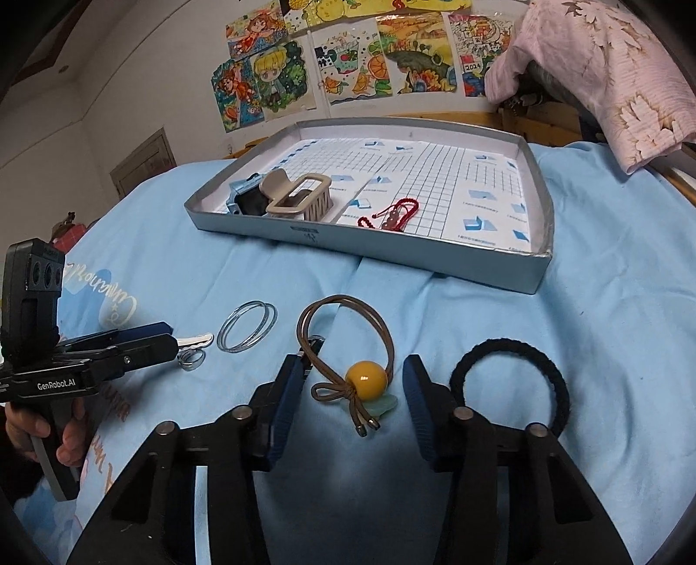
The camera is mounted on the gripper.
* **estimated depth of point [486, 394]:** 96 millimetres.
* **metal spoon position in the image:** Metal spoon not visible.
* **pixel of the grey tray:** [435, 267]
* **the yellow bead z-depth:** 107 millimetres.
